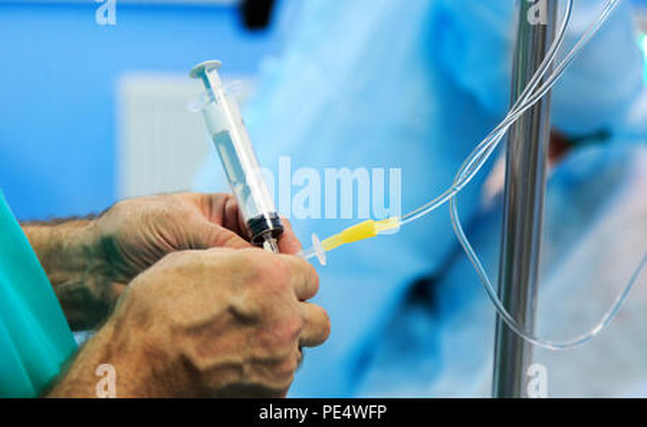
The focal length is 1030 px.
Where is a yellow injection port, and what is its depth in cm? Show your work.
Position in the image: (361, 232)
Opposite edges: (321, 243), (398, 222)
Span in pixels = √((398 − 321)² + (243 − 222)²) = 80 px
Actual span ≈ 4.6 cm
Depth = focal length × actual span ÷ span in pixels = 1030 × 4.6 ÷ 80 = 59.2 cm
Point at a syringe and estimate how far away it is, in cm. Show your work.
Position in the image: (239, 158)
Opposite edges: (203, 62), (275, 252)
Span in pixels = √((275 − 203)² + (252 − 62)²) = 203 px
Actual span ≈ 11.6 cm
Depth = focal length × actual span ÷ span in pixels = 1030 × 11.6 ÷ 203 = 58.9 cm
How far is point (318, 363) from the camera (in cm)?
84.2
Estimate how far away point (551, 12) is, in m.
0.593
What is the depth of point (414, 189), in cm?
73.2
